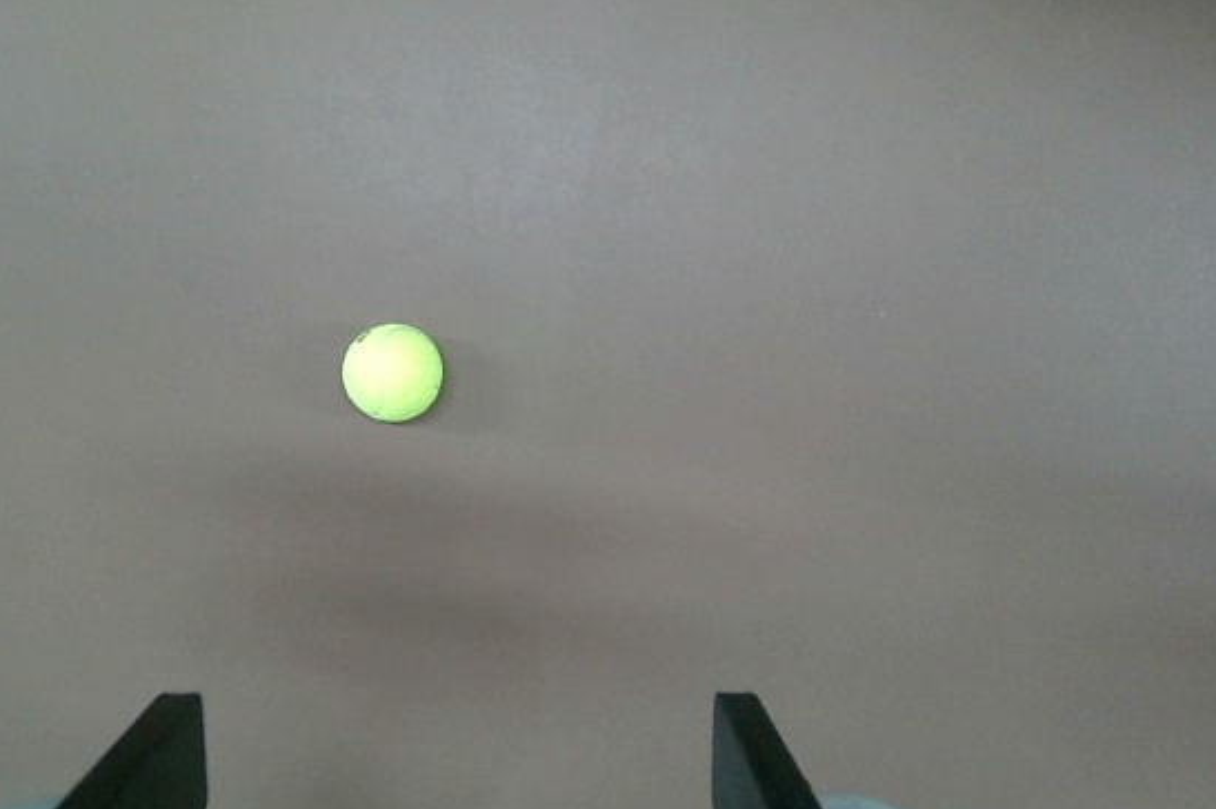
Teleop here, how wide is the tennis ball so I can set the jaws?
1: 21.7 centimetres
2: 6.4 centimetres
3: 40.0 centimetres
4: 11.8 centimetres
2: 6.4 centimetres
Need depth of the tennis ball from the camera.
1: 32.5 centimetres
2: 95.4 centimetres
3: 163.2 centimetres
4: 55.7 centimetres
4: 55.7 centimetres
